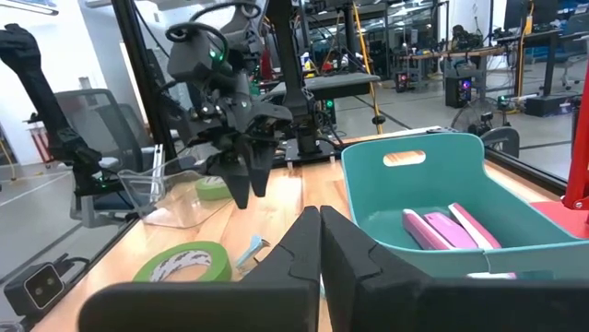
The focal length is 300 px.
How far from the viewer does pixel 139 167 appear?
6.728ft

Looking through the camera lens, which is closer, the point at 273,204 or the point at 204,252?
the point at 204,252

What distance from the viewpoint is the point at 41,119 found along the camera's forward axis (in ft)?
2.346

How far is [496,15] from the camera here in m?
4.328

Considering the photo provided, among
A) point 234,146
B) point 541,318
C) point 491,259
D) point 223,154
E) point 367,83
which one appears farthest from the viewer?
point 367,83

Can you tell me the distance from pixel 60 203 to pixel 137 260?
373.8 cm

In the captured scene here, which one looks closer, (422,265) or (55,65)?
(422,265)

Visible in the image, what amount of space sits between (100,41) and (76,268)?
5117 mm

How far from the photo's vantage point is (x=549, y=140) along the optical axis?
294.2cm

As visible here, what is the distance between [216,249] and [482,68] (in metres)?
5.292

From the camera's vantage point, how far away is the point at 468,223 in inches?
13.84

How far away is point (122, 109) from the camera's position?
211.9cm

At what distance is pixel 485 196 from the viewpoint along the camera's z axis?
37.2 cm

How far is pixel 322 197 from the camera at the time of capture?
22.60 inches

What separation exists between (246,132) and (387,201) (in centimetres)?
24.4

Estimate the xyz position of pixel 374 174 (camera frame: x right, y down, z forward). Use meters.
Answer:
(0.121, 0.013, 0.453)

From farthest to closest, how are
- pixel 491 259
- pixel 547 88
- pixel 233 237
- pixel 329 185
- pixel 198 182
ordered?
1. pixel 547 88
2. pixel 329 185
3. pixel 198 182
4. pixel 233 237
5. pixel 491 259

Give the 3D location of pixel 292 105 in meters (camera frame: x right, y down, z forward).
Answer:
(-0.005, -0.141, 0.702)

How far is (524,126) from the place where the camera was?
3.477m

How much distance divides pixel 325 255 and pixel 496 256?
6.15 inches

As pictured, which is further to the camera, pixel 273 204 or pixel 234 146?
pixel 273 204

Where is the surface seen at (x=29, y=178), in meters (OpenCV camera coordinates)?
(-3.778, 0.178, 4.203)

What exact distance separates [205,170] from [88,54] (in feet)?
16.619
